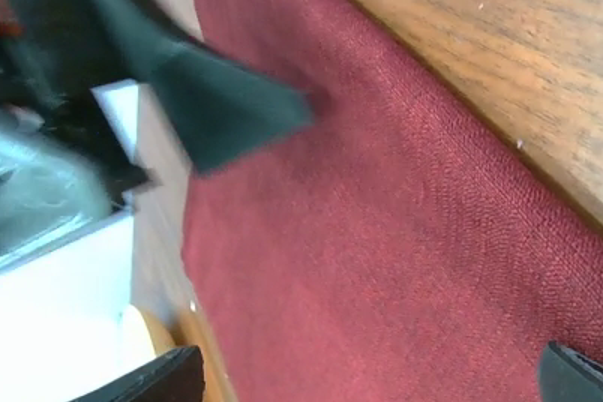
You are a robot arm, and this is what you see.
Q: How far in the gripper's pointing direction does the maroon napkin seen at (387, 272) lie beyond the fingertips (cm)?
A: 5.8 cm
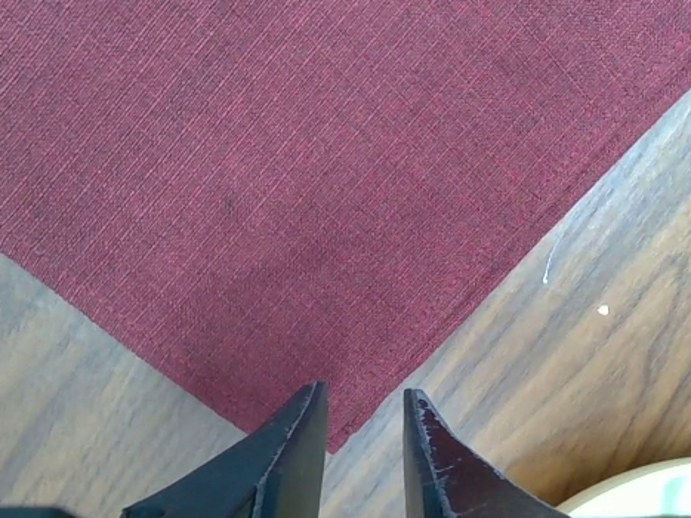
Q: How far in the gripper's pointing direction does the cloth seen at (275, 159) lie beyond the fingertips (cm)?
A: 7.4 cm
